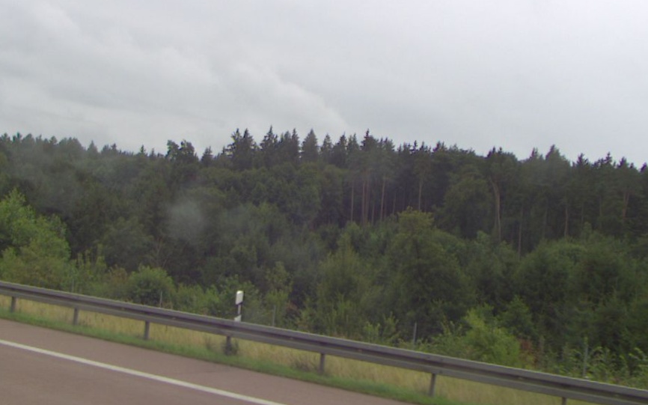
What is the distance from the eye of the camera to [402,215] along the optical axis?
75160 mm

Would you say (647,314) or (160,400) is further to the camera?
(647,314)

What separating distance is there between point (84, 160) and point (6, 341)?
61866 mm

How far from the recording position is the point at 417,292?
7192cm

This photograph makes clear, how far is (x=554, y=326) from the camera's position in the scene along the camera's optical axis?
79.6 m

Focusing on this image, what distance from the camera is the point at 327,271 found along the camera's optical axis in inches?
1156

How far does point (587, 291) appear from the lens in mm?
73156

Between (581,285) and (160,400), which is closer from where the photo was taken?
(160,400)

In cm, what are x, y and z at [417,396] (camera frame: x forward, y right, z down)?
(1178, 148, 297)

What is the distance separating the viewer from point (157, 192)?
6331cm

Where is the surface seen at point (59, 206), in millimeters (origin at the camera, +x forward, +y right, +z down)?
(67022, -24706, 246)

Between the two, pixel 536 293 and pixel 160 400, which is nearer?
pixel 160 400

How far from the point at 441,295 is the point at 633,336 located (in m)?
17.1

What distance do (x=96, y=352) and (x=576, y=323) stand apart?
66.0 m

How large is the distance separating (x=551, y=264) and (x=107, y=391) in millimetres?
77710

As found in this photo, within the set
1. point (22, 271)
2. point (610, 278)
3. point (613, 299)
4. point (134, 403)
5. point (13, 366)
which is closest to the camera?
point (134, 403)

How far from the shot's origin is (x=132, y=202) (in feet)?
220

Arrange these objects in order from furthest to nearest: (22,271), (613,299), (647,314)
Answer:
(613,299), (647,314), (22,271)

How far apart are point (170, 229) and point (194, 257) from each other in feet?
41.5

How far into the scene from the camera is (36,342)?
12259 mm

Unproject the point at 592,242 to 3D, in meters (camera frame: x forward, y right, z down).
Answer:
(73.48, 25.28, 3.83)

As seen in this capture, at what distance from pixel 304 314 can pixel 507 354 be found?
744 centimetres

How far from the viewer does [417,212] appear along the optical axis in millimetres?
74298
